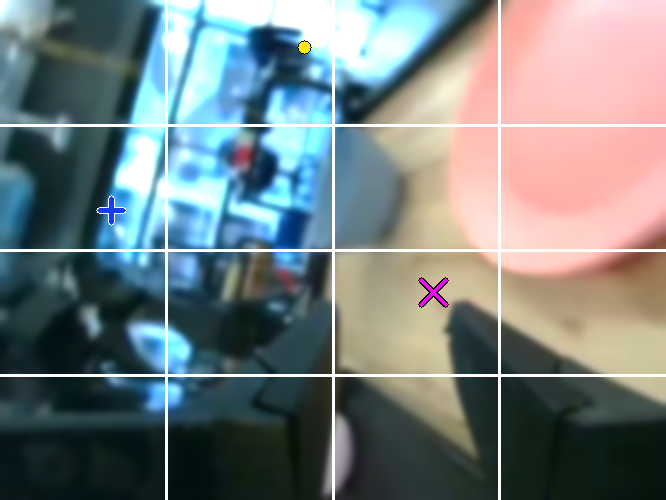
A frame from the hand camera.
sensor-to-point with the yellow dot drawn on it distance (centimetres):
409
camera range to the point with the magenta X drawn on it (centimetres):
40
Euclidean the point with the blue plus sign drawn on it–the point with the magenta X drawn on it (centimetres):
407
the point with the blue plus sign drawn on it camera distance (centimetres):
394
